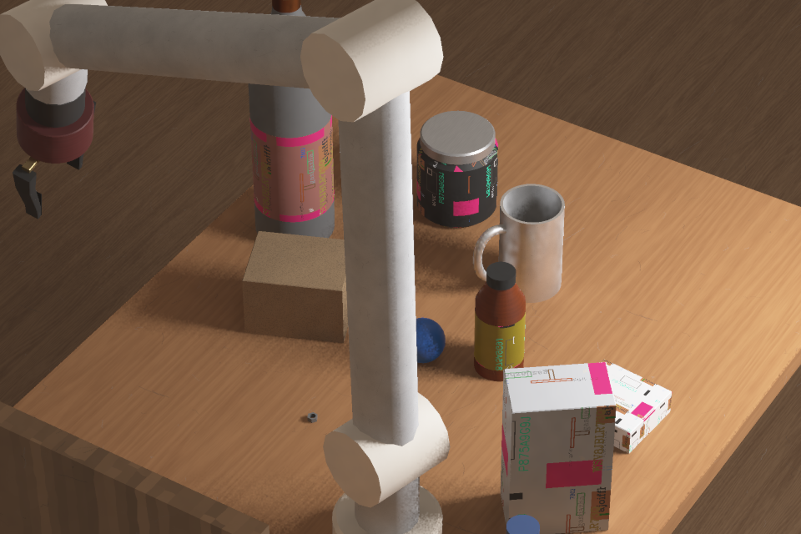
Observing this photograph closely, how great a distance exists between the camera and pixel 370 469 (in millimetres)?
2463

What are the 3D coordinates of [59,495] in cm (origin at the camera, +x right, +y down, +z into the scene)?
(-24.1, 16.1, 188.5)

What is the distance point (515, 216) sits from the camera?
2.86m

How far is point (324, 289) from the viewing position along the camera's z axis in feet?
9.08

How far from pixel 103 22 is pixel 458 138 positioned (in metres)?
0.56

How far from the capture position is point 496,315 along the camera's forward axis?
2707 millimetres

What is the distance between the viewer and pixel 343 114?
2224 mm

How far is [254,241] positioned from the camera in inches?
111.25

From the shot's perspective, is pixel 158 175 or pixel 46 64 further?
pixel 158 175

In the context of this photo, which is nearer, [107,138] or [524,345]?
[524,345]

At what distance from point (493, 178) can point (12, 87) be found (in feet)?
5.34

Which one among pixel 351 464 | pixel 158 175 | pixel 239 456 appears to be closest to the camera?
pixel 351 464

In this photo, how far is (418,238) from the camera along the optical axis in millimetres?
2944

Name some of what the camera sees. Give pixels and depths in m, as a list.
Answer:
- bottle [499,323]: 2.713 m
- jar [456,169]: 2.899 m

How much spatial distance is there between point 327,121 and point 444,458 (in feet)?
1.58

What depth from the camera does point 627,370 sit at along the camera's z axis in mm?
2777

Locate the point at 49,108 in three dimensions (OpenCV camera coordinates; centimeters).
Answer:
(-34.6, -15.7, 263.5)

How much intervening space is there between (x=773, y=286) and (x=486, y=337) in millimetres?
351
